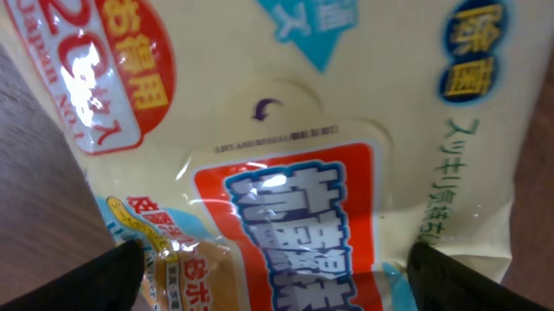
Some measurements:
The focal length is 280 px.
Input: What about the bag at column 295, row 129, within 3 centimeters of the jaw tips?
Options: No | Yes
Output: No
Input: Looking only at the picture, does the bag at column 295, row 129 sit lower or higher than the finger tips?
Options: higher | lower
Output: higher
